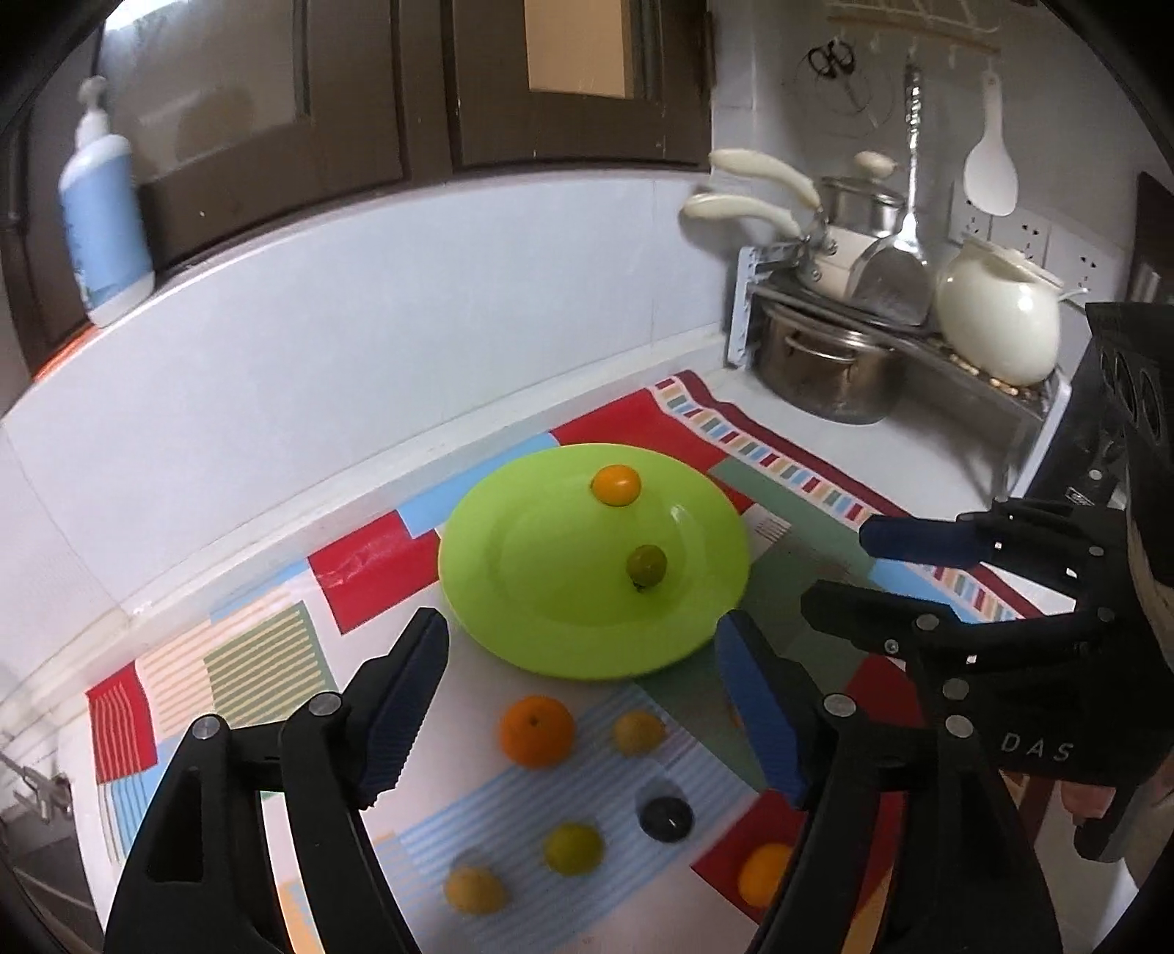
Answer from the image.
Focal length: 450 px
Q1. Which item is narrower across in real life, the green plate near (536,581) or the orange near (536,733)?
A1. The orange.

Q2. i need to know: does the green plate near (536,581) go farther from the camera or closer to the camera when it's moved to the orange near (536,733)?
A2. Closer.

